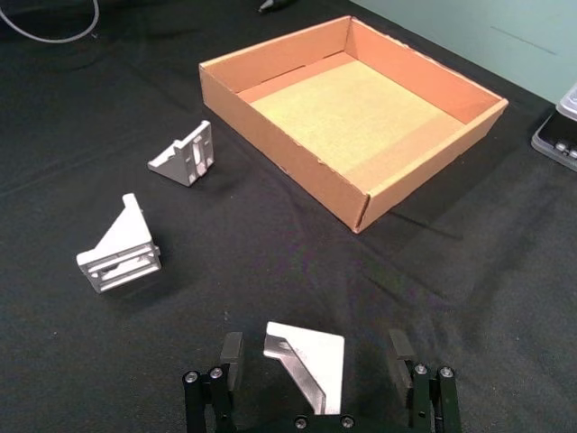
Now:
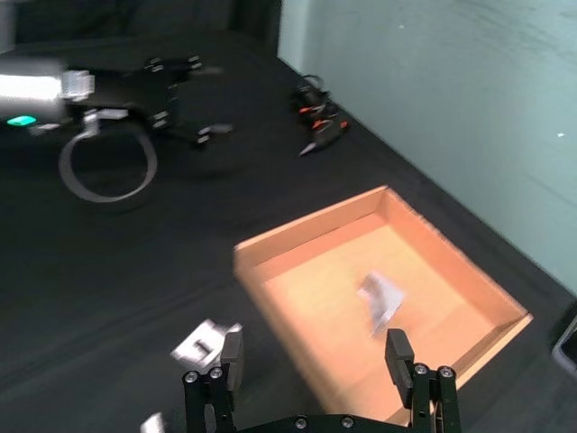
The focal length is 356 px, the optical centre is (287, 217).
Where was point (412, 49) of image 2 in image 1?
out of view
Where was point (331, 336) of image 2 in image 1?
[310, 144]
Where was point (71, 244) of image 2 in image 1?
[23, 97]
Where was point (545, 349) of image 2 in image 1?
[524, 140]
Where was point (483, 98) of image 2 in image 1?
out of view
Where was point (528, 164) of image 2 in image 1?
[497, 16]
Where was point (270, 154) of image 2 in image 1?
[227, 14]
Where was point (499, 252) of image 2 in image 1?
[472, 74]
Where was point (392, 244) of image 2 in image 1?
[364, 74]
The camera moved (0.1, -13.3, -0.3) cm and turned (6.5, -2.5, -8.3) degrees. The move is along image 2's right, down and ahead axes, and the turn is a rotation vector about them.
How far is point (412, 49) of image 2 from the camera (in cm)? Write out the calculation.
In image 1: out of view, so can't triangulate
Estimated depth ≈ 78.4 cm
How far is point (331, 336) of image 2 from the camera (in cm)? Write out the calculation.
In image 1: (310, 144)
Lens distortion: small
With the camera's turn undone = (310, 144) rotated by (-6.5, 2.5, 8.3) degrees = (332, 190)
Shift in y = 190 - 336 = -146 px
Pixels from centre = 190 - 217 = -27 px
Depth = (focal length * move down - pixels from centre * move ahead) / shift = (356 * (-13.3) - (-27) * (-0.3)) / (-146) = (-4734.8 - 8.1) / (-146) = -4742.9 / (-146) = 32.5 cm
